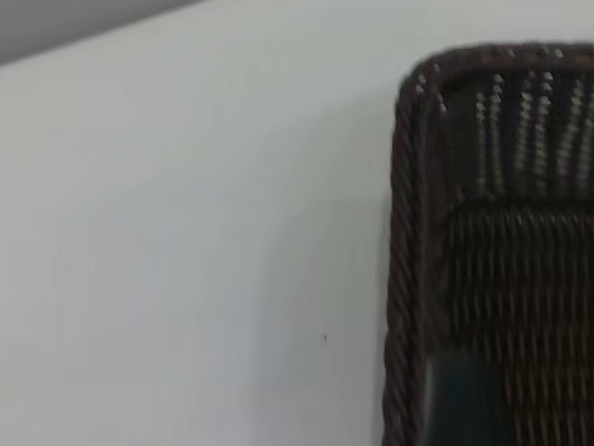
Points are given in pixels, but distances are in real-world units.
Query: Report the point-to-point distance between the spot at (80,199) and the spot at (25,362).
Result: 0.106 metres.
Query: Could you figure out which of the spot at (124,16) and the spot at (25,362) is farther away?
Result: The spot at (124,16).
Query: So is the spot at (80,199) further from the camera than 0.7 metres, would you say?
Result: No.
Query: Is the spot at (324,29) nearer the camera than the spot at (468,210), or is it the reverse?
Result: The spot at (468,210).
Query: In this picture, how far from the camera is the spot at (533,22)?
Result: 0.638 metres.
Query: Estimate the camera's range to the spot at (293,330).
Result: 0.509 metres.
